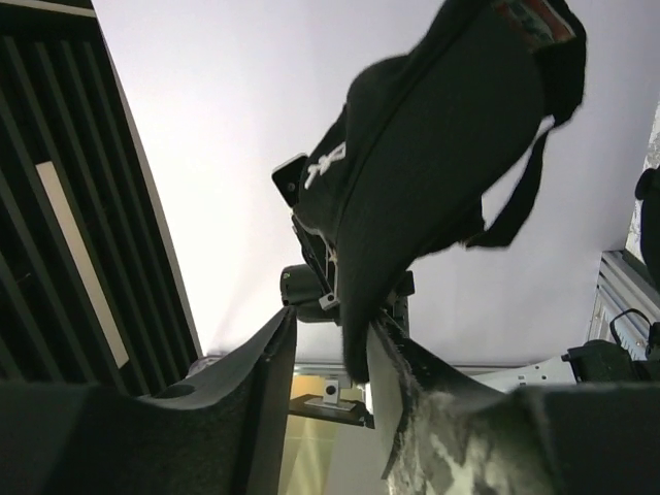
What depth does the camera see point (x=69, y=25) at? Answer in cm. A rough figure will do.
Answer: 179 cm
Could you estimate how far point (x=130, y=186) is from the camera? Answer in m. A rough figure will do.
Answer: 2.49 m
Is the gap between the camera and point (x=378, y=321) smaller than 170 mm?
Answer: Yes
